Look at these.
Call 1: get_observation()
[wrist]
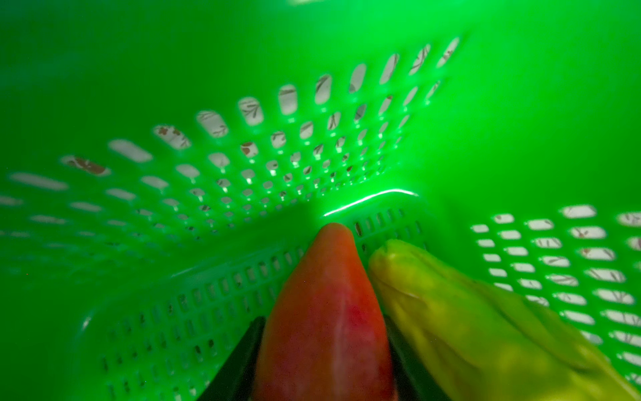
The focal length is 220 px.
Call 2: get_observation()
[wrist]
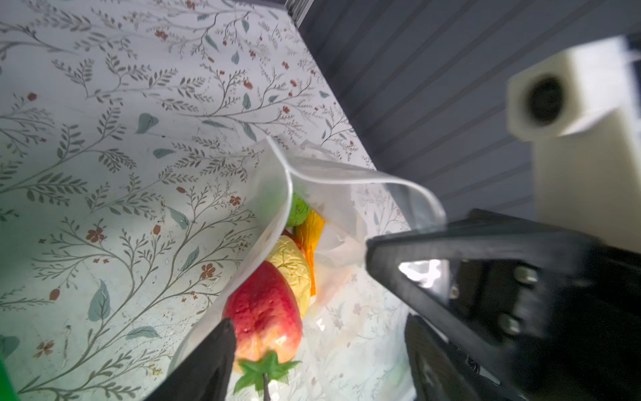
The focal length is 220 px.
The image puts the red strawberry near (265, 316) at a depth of 6 inches.
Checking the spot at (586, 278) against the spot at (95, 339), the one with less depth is the spot at (586, 278).
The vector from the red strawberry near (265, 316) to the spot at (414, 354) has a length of 4 inches.
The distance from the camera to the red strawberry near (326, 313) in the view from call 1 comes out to 3 inches.
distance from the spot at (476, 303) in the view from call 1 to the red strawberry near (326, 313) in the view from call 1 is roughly 2 inches
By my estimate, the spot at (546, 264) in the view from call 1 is 4 inches from the camera.
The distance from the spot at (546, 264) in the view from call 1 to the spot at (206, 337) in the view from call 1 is 6 inches.
